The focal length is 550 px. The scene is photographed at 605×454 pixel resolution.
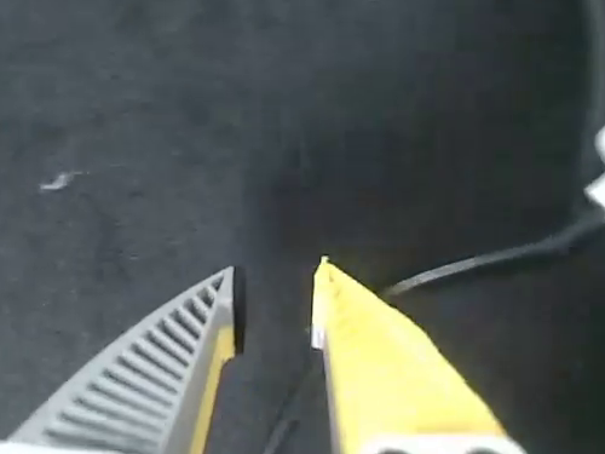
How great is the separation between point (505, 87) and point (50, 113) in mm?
111

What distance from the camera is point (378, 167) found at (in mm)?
137

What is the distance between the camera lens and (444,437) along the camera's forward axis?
3.12 inches

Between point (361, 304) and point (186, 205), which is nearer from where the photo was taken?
point (361, 304)

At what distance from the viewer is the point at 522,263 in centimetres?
14.2

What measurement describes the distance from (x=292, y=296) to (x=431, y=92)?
0.061 m

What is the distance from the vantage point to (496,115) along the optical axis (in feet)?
0.442

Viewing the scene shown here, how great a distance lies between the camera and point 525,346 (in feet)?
0.481

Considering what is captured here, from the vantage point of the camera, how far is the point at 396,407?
3.44 inches

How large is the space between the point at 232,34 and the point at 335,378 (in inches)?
3.26

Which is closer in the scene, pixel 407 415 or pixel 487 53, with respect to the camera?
pixel 407 415

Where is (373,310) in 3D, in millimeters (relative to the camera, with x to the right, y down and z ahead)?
(14, 17, 113)

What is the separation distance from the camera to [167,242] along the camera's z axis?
141mm

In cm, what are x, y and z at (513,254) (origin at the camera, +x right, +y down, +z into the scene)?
(5.2, 0.7, 14.2)

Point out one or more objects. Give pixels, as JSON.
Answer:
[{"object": "black cord", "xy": [474, 260]}]

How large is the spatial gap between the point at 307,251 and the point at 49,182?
0.069 m

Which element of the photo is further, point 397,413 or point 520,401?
point 520,401

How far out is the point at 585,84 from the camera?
0.133 m
